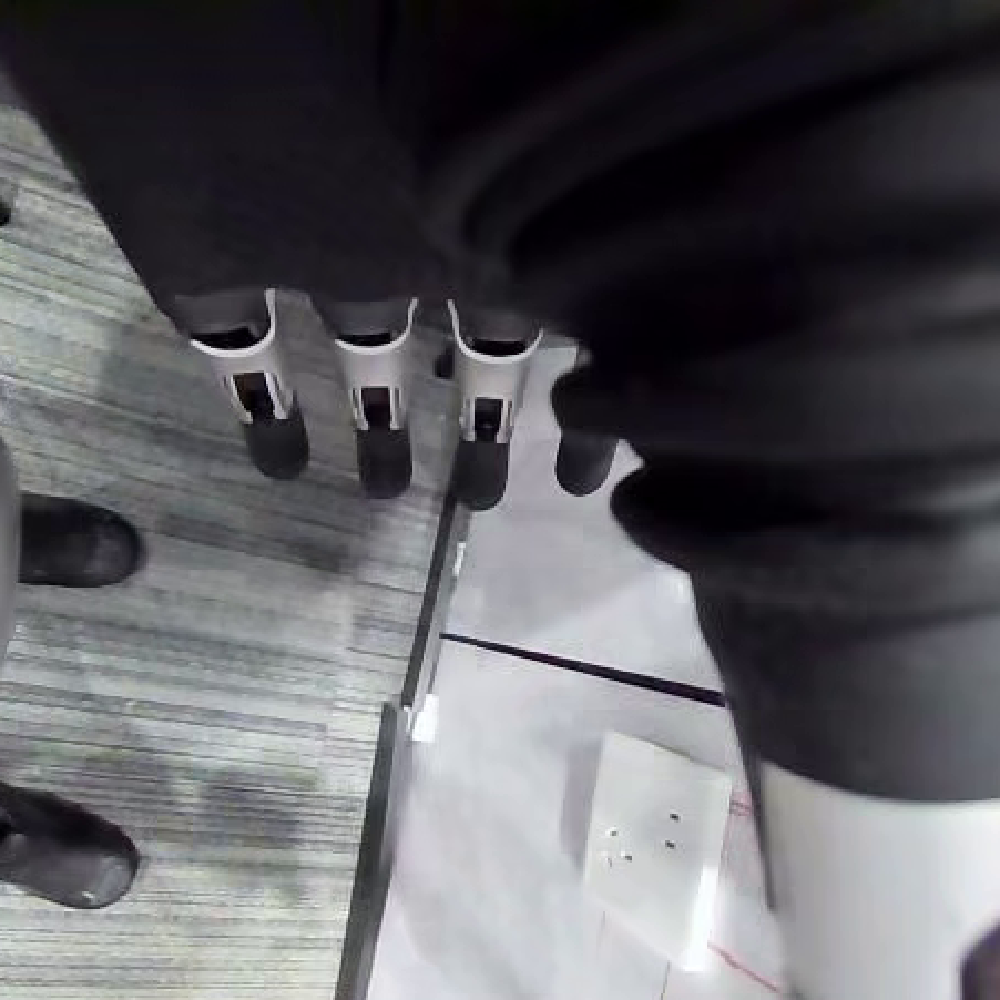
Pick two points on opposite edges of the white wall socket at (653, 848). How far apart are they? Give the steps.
True size: about 8.9 cm
Endpoints: (640, 940), (668, 750)
Size in pixels = sqrt((668 - 640)^2 + (940 - 750)^2) = 192 px
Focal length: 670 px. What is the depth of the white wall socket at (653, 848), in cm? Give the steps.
Distance = focal length * true size / size in pixels = 670 * 8.9 / 192 = 31.1 cm
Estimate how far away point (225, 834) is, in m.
0.601
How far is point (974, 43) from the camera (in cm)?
3.7
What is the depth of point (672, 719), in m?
0.322
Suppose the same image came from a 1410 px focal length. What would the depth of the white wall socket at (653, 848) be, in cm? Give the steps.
Distance = focal length * true size / size in pixels = 1410 * 8.9 / 192 = 65.4 cm
